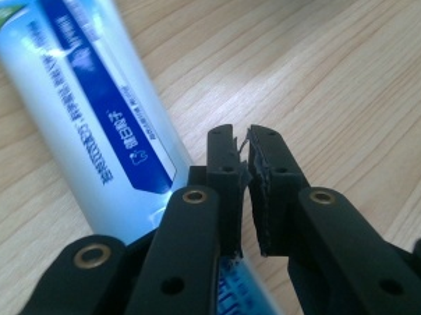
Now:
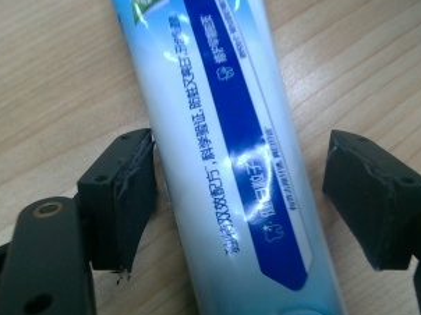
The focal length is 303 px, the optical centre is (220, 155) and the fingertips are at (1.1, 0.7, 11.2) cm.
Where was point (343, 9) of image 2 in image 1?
[200, 13]
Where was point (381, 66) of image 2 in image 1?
[233, 53]
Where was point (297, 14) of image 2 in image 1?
[162, 18]
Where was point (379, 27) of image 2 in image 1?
[230, 25]
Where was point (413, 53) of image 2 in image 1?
[257, 43]
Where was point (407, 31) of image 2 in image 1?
[251, 27]
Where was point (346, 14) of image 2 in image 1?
[202, 16]
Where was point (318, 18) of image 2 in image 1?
[180, 20]
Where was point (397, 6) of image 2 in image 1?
[242, 10]
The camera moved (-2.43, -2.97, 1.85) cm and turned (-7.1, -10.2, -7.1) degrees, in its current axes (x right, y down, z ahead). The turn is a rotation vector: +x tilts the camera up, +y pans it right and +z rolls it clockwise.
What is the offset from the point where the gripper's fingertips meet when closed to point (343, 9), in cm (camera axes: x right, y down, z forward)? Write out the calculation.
Match in image 1: (200, 13)
Lens distortion: small
With the camera's turn undone = (200, 13) rotated by (7.1, 10.2, 7.1) degrees = (276, -36)
Shift in x = 276 - 343 = -67 px
Pixels from centre = 276 - 220 = 56 px
Depth = (focal length * move right - pixels from centre * move ahead) / shift = (303 * (-2.43) - 56 * 1.85) / (-67) = (-736.29 - 103.6) / (-67) = -839.89 / (-67) = 12.5 cm
Right of the camera = (x - centre x) * depth / focal length = (343 - 220) * 12.5 / 303 = 5.1 cm
Down from the camera = (y - centre y) * depth / focal length = (9 - 155) * 12.5 / 303 = -6.0 cm
From the fingertips = (right, down, depth) - fingertips = (5.1, -6.0, 12.5) - (1.1, 0.7, 11.2) = (4.0, -6.7, 1.3) cm
Between the fingers? no
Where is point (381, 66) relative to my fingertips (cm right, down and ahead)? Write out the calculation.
Match in image 1: (233, 53)
Lens distortion: small
With the camera's turn undone = (233, 53) rotated by (7.1, 10.2, 7.1) degrees = (306, 12)
Shift in x = 306 - 381 = -75 px
Pixels from centre = 306 - 220 = 86 px
Depth = (focal length * move right - pixels from centre * move ahead) / shift = (303 * (-2.43) - 86 * 1.85) / (-75) = (-736.29 - 159.1) / (-75) = -895.39 / (-75) = 11.9 cm
Right of the camera = (x - centre x) * depth / focal length = (381 - 220) * 11.9 / 303 = 6.3 cm
Down from the camera = (y - centre y) * depth / focal length = (66 - 155) * 11.9 / 303 = -3.5 cm
From the fingertips = (right, down, depth) - fingertips = (6.3, -3.5, 11.9) - (1.1, 0.7, 11.2) = (5.2, -4.2, 0.7) cm
Between the fingers? no
